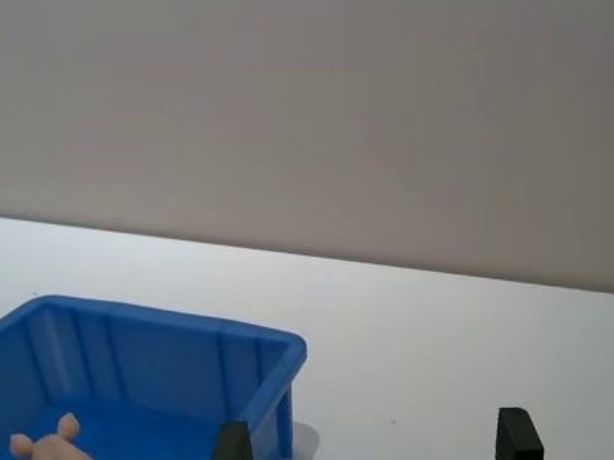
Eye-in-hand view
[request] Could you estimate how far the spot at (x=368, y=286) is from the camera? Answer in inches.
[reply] Roughly 20.4 inches from the viewpoint.
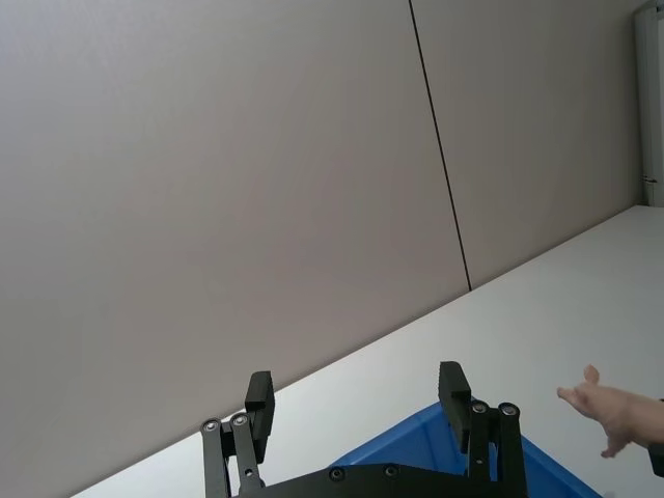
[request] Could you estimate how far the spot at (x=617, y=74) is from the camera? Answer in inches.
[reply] Roughly 27.5 inches from the viewpoint.
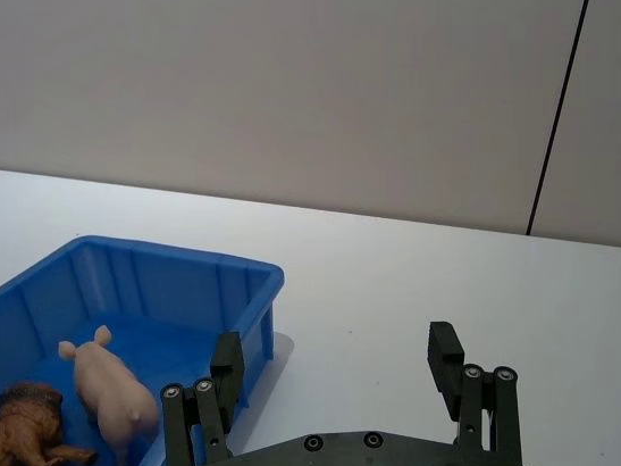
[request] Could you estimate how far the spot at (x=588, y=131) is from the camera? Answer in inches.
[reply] Roughly 17.3 inches from the viewpoint.
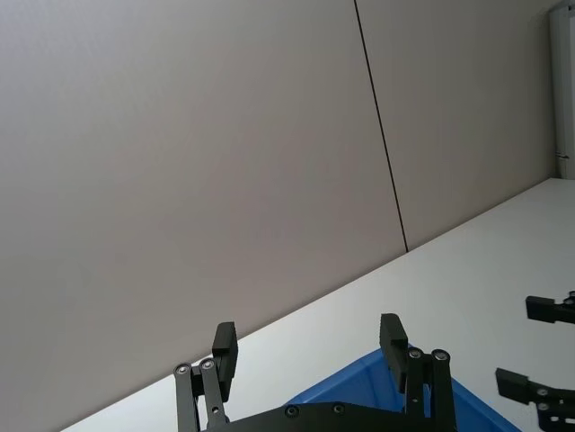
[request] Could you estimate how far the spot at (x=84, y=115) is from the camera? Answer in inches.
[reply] Roughly 16.9 inches from the viewpoint.
